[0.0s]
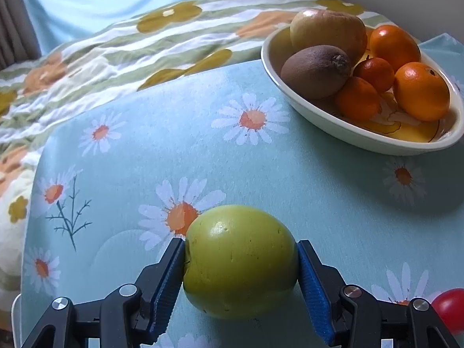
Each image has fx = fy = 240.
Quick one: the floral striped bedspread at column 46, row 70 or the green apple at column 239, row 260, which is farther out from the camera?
floral striped bedspread
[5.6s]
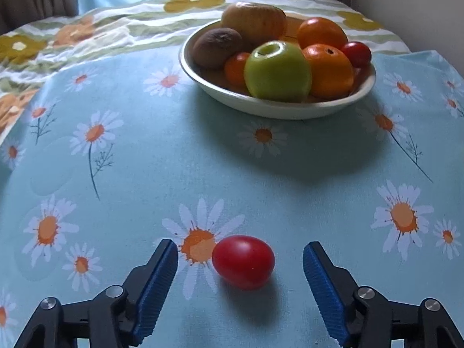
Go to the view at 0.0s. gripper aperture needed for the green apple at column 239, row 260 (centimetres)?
5.0
